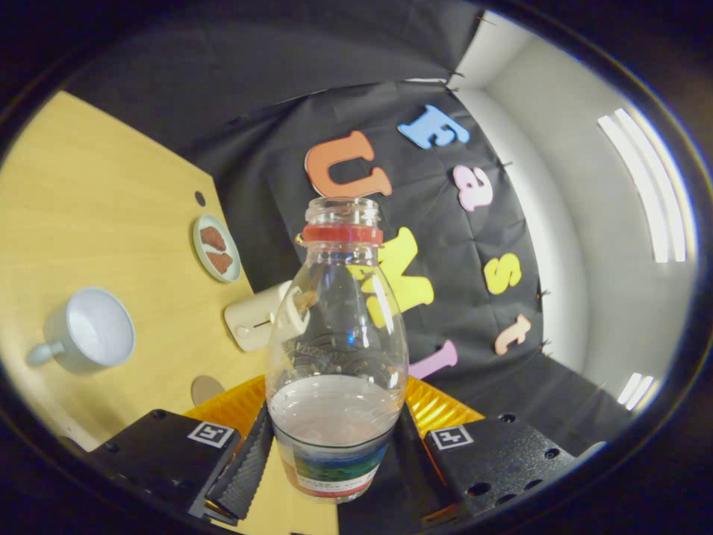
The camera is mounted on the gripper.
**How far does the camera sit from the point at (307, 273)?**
roughly 9.4 cm

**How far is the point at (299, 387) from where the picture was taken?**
roughly 7.9 cm

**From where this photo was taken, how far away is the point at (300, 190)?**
roughly 82.6 cm

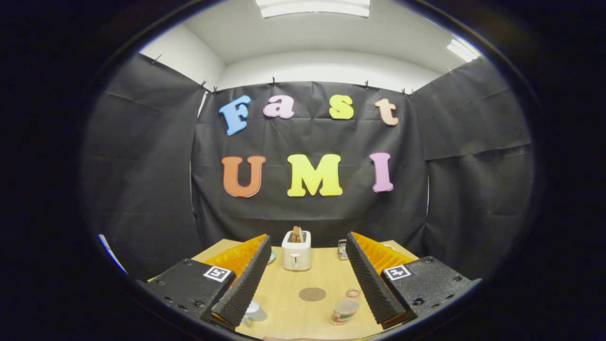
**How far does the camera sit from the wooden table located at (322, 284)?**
roughly 46.9 cm

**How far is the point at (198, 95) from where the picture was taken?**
roughly 92.1 cm

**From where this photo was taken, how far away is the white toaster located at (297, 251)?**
roughly 56.5 cm

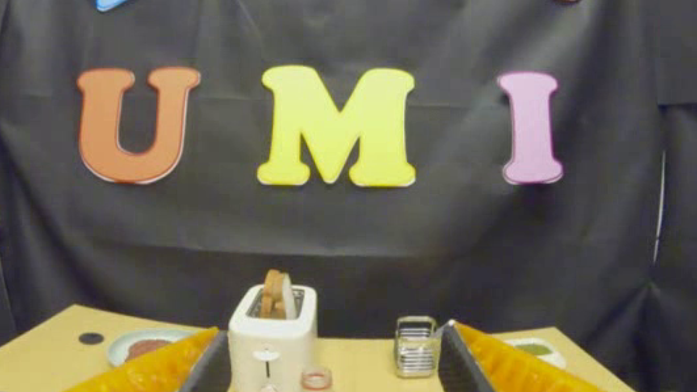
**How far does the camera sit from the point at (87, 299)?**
roughly 93.5 cm

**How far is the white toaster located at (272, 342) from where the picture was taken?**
roughly 56.4 cm

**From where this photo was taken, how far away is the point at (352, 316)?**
roughly 93.6 cm

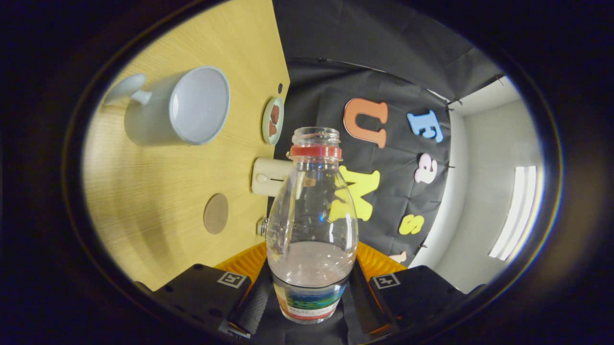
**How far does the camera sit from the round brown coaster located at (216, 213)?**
roughly 28.2 cm

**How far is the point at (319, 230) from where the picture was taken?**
roughly 8.3 cm

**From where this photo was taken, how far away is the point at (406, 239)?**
roughly 104.8 cm

